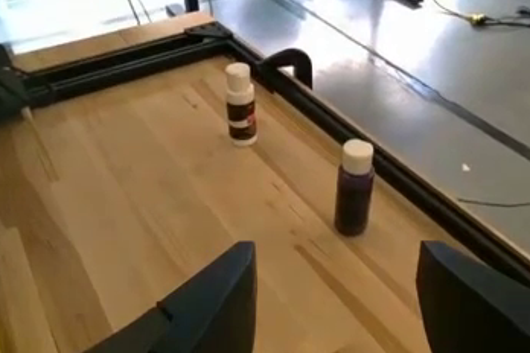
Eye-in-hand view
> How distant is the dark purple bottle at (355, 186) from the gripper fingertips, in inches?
13.7
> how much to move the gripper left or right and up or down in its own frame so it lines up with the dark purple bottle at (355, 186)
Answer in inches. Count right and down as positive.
[1.6, 4.6]
